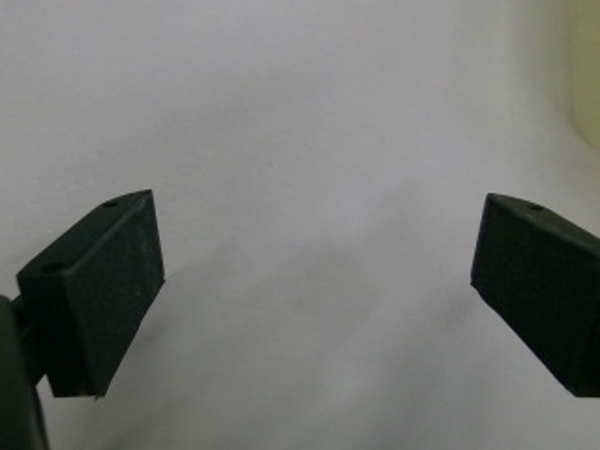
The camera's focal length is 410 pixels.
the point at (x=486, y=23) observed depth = 19 centimeters
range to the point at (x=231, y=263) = 12 centimeters
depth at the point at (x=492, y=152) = 16 centimeters
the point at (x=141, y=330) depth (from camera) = 11 centimeters
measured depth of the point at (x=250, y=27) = 17 centimeters
